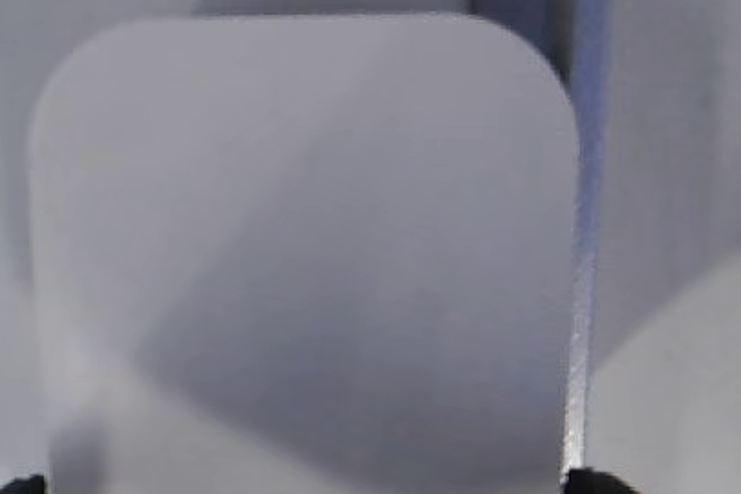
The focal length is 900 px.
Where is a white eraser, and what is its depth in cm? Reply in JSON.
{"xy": [308, 300], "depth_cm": 10.6}
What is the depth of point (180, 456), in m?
0.110
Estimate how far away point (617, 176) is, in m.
0.135
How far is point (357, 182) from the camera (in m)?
0.103
